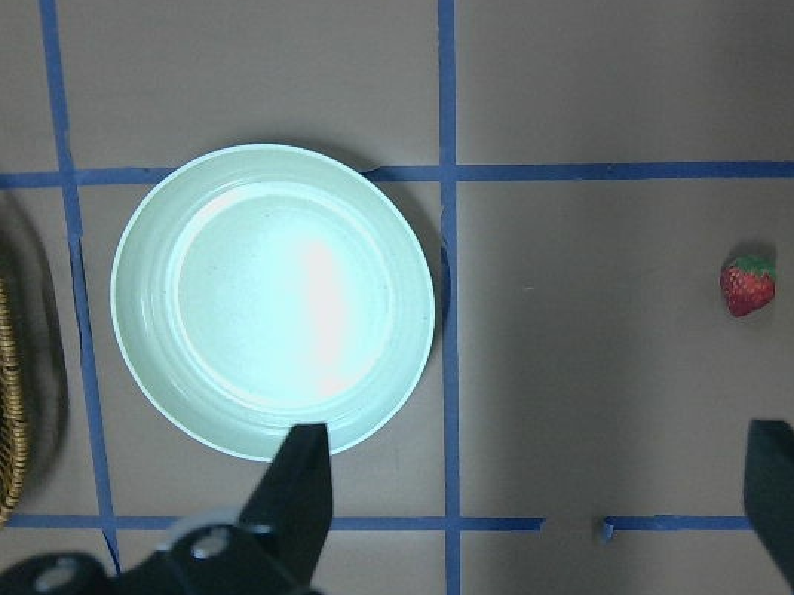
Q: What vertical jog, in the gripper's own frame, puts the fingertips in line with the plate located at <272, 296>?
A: 3 cm down
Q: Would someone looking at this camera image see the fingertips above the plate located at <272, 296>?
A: no
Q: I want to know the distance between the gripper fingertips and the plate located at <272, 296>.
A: 31 cm
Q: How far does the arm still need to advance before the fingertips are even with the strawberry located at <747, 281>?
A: 25 cm
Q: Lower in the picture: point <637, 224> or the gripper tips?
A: the gripper tips
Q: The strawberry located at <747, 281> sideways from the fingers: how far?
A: 14 cm right
